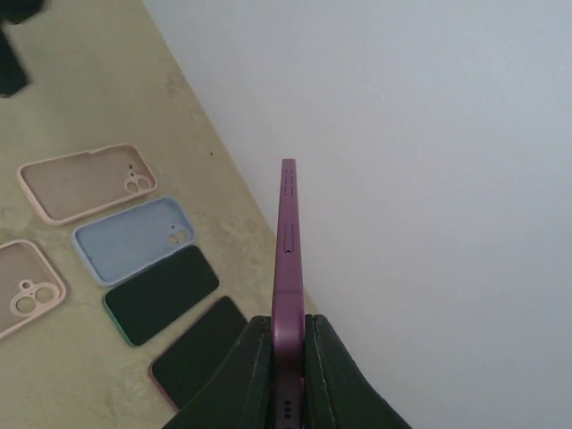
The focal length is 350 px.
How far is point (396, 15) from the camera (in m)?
0.426
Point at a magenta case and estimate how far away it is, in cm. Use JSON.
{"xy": [289, 241], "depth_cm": 11.0}
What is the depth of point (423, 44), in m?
0.420
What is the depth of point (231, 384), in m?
0.059
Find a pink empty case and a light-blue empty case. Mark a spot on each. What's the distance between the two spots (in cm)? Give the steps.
Pink empty case: at (85, 181), depth ≈ 42.1 cm
Light-blue empty case: at (133, 239), depth ≈ 43.2 cm
Offset across the image ≈ 8.9 cm
Depth offset = 43.2 - 42.1 = 1.1 cm
Total distance = sqrt(offset across the image^2 + depth offset^2) = sqrt(8.9^2 + 1.1^2) = 9.0 cm
